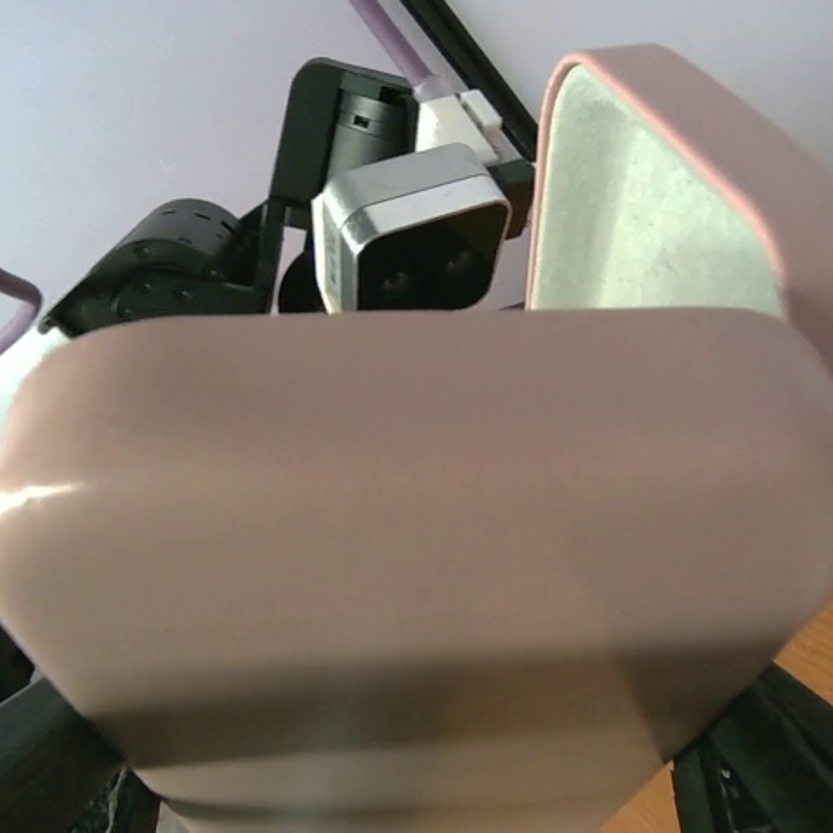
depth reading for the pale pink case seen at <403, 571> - 0.05 m
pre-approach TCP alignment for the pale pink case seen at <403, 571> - left: 0.00 m and up: 0.04 m
